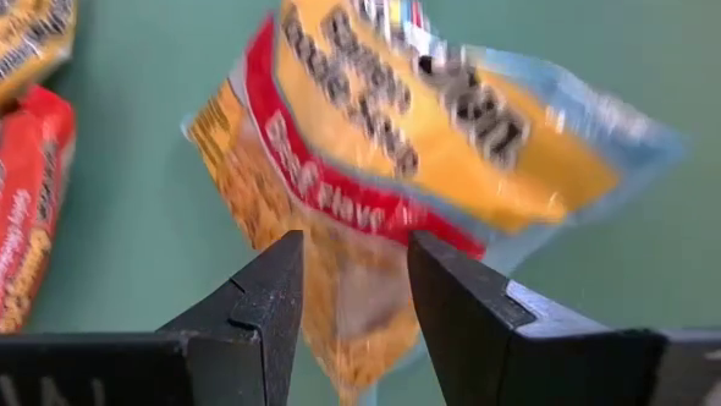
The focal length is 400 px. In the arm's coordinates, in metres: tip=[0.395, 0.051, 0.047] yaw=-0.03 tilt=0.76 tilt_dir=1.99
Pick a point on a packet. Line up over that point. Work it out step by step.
Packet: at (5, 162)
Spot straight below the gripper: (366, 254)
Error right in the image ≈ -0.155 m
Error up in the image ≈ 0.045 m
Image right, in the arm's axes = (cos(yaw), sin(yaw)) = (cos(-0.03), sin(-0.03)) = (1.000, -0.030)
Image up, in the arm's axes = (-sin(yaw), cos(yaw)) = (0.030, 1.000)
Move = error right × image right + error up × image up = -0.155 × (1.000, -0.030) + 0.045 × (0.030, 1.000) = (-0.154, 0.050) m
New position = tip + move = (0.395, 0.051) + (-0.154, 0.050) = (0.241, 0.101) m
Distance to move = √((-0.154)² + 0.050²) = 0.162 m
Lined up before moving (within 0.02 m)? 0.162 ≥ 0.02, so no
